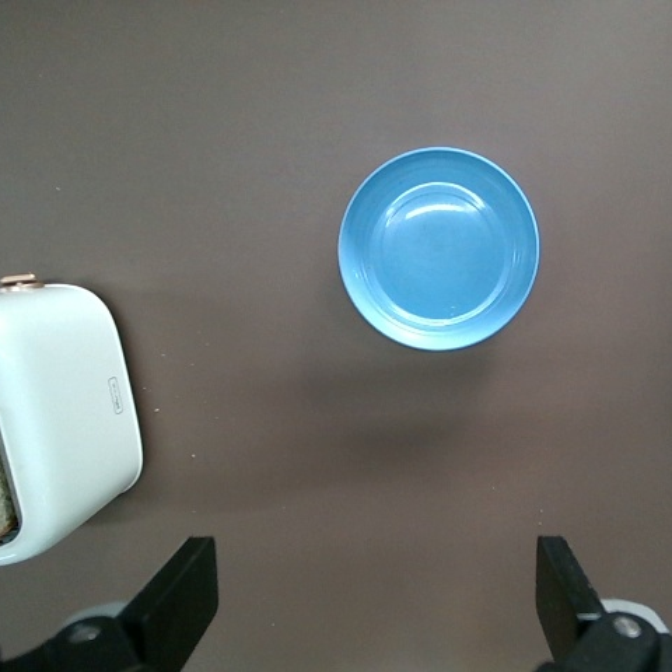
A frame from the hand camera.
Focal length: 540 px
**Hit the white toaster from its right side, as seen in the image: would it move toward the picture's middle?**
No.

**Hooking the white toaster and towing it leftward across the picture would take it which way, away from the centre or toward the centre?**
Away from the centre.

